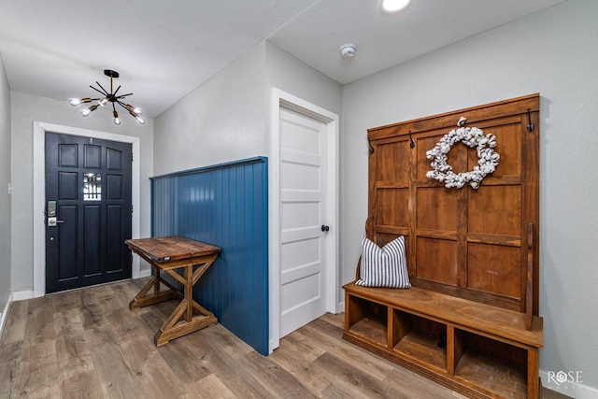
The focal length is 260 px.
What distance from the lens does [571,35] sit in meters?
1.63

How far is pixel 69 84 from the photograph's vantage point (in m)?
2.90

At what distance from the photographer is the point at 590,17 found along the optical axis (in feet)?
5.16

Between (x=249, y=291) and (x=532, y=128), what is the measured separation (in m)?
2.36

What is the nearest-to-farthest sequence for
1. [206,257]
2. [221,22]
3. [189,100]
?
[221,22] < [206,257] < [189,100]

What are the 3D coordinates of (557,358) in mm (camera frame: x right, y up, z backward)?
(1649, -1014, -1674)

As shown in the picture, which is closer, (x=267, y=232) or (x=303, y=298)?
(x=267, y=232)

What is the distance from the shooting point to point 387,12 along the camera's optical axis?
1783 mm

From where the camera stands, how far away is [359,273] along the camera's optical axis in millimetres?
2398

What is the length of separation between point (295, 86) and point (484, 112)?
4.90ft

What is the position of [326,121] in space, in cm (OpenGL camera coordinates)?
(29, 81, -273)

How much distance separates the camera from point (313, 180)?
8.59 feet

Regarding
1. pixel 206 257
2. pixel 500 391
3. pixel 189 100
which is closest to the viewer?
pixel 500 391

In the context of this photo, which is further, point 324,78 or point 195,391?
point 324,78

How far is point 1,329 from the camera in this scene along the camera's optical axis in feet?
7.49

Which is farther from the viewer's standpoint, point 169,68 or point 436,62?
point 169,68

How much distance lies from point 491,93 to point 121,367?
10.9ft

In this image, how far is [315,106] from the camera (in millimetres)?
2492

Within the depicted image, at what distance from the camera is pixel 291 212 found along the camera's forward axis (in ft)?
7.75

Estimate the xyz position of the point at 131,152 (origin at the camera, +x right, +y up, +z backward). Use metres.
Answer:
(-2.50, 0.70, -3.91)

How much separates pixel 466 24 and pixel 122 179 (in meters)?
4.36

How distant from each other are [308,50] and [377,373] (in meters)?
2.56

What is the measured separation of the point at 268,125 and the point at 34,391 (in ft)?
7.65
